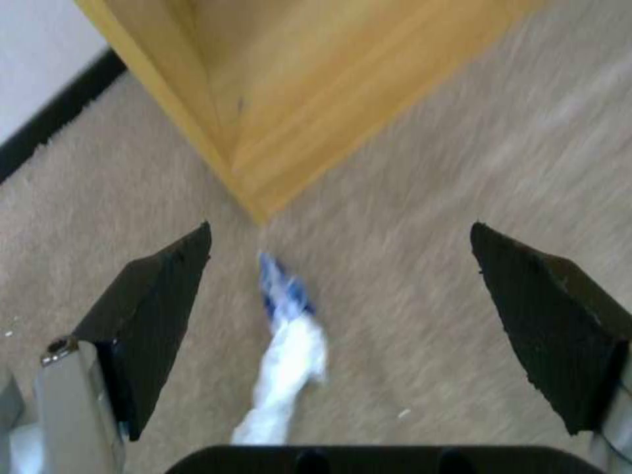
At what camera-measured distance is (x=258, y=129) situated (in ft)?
1.158

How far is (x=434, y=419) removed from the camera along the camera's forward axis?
0.960 feet

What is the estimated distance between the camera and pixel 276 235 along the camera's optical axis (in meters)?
0.410

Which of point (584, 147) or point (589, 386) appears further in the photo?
point (584, 147)

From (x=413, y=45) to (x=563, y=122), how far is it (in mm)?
165

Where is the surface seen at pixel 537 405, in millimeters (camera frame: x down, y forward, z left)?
(105, 267, -183)

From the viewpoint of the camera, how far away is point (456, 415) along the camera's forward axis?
28.7 centimetres

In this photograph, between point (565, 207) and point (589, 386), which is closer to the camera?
point (589, 386)

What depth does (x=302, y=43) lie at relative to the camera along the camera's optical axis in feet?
1.223

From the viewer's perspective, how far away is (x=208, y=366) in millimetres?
373

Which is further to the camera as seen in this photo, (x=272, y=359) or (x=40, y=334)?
(x=40, y=334)

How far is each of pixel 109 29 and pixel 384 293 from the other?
295 millimetres

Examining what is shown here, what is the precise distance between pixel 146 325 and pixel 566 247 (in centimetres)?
34.3

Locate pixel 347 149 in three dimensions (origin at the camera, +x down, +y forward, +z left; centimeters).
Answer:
(-8.5, 41.0, -3.7)

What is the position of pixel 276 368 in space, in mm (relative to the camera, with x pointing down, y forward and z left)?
(91, 300, 40)

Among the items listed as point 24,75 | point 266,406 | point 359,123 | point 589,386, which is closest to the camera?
point 589,386

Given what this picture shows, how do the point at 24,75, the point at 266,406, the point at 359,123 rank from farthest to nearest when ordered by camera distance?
the point at 24,75, the point at 359,123, the point at 266,406

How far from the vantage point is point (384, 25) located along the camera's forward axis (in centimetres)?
33.6

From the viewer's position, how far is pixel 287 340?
1.004 feet

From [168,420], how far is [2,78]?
68.2cm

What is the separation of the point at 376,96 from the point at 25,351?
1.916 feet

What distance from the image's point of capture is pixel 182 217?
46.0 cm

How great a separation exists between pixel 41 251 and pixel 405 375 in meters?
0.615
